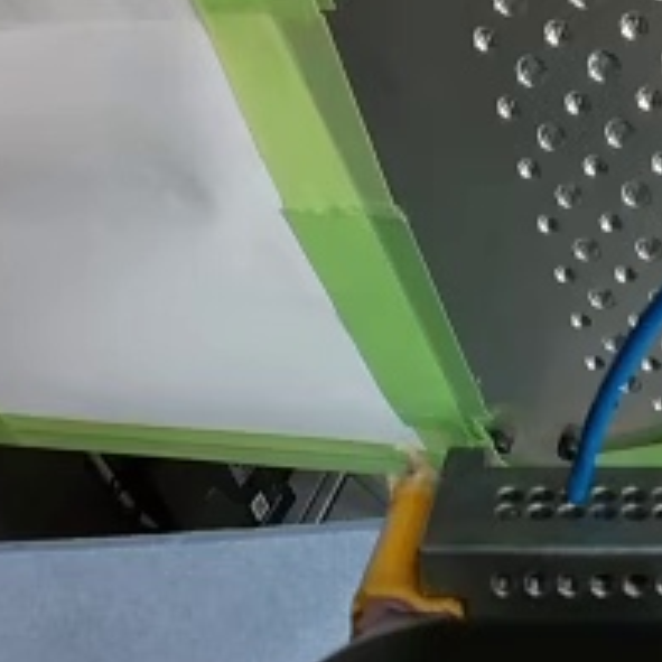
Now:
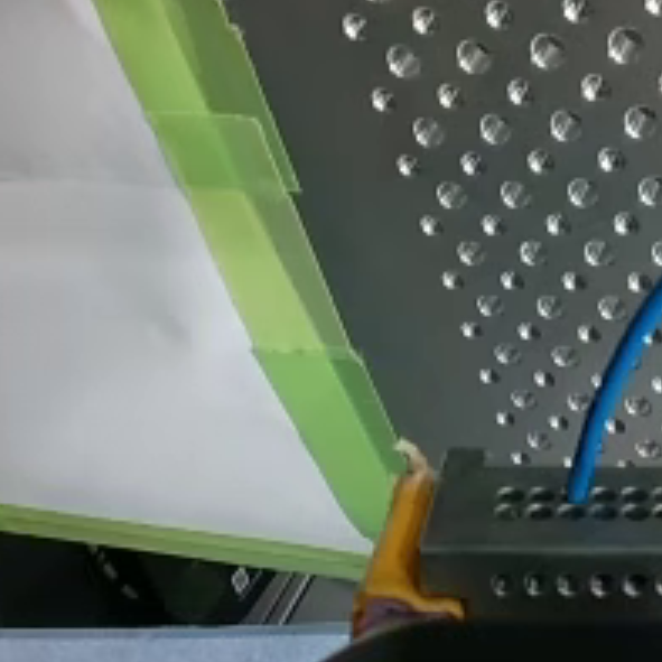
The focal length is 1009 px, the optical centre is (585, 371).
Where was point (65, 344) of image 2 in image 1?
[76, 223]
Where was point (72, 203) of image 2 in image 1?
[77, 49]
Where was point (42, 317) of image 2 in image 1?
[49, 193]
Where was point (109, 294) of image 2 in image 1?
[122, 158]
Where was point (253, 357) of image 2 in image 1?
[284, 220]
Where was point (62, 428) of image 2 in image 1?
[75, 323]
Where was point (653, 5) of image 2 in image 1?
out of view
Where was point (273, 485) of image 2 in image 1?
[307, 372]
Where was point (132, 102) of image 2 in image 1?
out of view
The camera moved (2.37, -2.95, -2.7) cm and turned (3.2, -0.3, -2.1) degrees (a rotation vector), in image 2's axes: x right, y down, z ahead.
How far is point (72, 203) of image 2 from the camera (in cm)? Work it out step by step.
Match in image 1: (77, 49)
Lens distortion: small
Without the rotation = (77, 49) rotated by (-3.2, 0.3, 2.1) degrees = (103, 93)
Parallax in y = 93 − 203 = -110 px
Pixels from centre = 93 − 371 = -278 px
Depth = (focal length × move down − pixels from centre × move ahead) / parallax = (1009 × (-2.95) − (-278) × (-2.7)) / (-110) = (-2976.55 − 750.6) / (-110) = -3727.15 / (-110) = 33.9 cm
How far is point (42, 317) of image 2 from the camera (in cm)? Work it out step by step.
Match in image 1: (49, 193)
Lens distortion: small
Without the rotation = (49, 193) rotated by (-3.2, 0.3, 2.1) degrees = (66, 232)
Parallax in y = 232 − 317 = -85 px
Pixels from centre = 232 − 371 = -139 px
Depth = (focal length × move down − pixels from centre × move ahead) / parallax = (1009 × (-2.95) − (-139) × (-2.7)) / (-85) = (-2976.55 − 375.3) / (-85) = -3351.85 / (-85) = 39.4 cm
